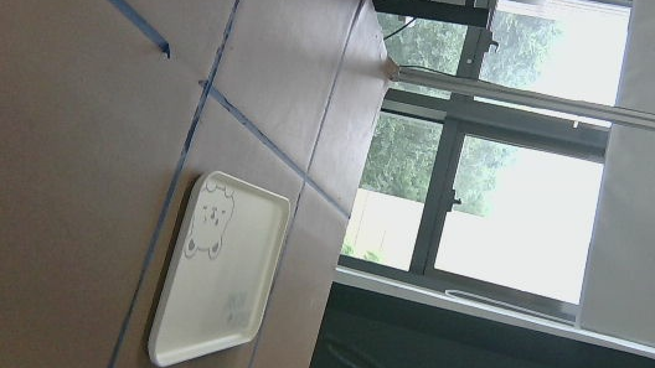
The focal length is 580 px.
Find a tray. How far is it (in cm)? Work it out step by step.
Location: (225, 258)
Edge pixels: (197, 356), (246, 183)
Size in the image = √((246 − 197)² + (356 − 183)²) = 180 px
True size ≈ 22.8 cm
Depth = focal length × true size / size in the image = 580 × 22.8 / 180 = 73.5 cm
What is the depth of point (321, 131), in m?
1.047
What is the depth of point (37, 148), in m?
0.419
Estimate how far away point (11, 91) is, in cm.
38.7
